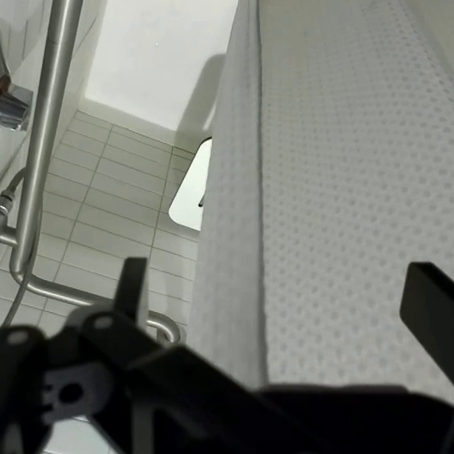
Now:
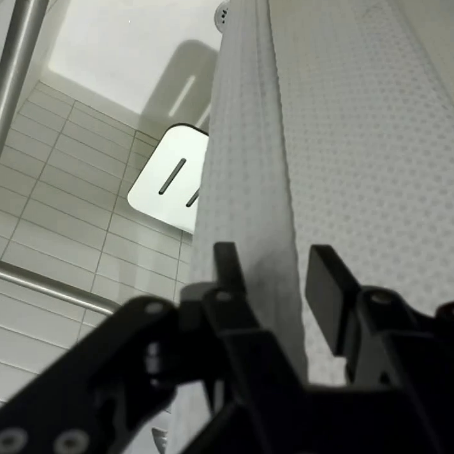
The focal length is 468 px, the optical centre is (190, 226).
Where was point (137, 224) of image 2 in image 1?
[180, 238]
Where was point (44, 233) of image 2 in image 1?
[92, 253]
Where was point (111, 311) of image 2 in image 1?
[159, 324]
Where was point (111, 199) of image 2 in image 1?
[154, 215]
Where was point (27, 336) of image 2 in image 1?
hidden
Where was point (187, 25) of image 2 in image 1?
[213, 41]
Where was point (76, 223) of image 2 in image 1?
[121, 241]
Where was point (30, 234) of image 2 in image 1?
[79, 255]
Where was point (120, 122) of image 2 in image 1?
[157, 140]
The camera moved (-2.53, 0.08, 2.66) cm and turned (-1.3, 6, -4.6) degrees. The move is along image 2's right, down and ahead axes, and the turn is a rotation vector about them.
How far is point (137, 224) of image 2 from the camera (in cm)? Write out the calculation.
In image 1: (180, 238)
Lens distortion: small
Corrected for the turn = (180, 238) rotated by (1.3, -6, 4.6) degrees = (130, 225)
Shift in x = 130 - 137 = -7 px, too small to triangulate
Estimated depth ≈ 143.3 cm
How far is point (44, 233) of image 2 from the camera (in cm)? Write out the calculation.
In image 1: (92, 253)
Lens distortion: small
Corrected for the turn = (92, 253) rotated by (1.3, -6, 4.6) degrees = (38, 233)
Shift in x = 38 - 44 = -6 px, too small to triangulate
Estimated depth ≈ 123.7 cm
